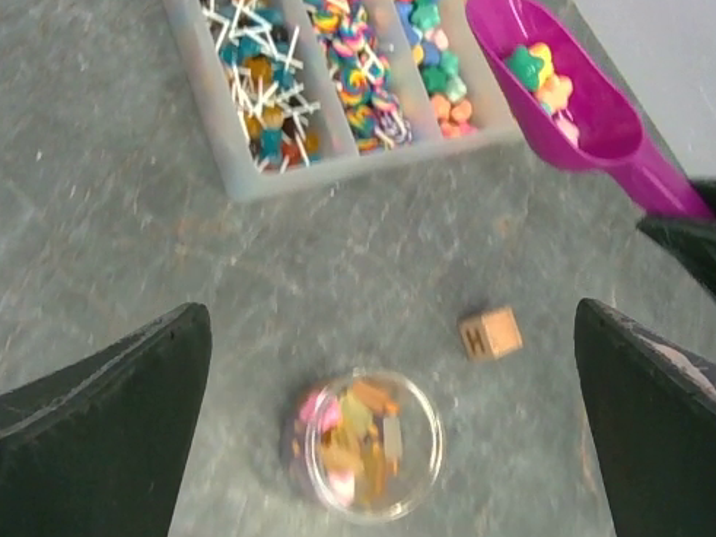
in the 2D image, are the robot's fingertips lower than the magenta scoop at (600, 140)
yes
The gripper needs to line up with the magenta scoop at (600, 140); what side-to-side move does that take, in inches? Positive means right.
4.6
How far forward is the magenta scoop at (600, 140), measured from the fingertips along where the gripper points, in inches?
7.3
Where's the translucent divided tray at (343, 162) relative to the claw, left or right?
left
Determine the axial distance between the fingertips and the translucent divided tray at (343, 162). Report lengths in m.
0.212
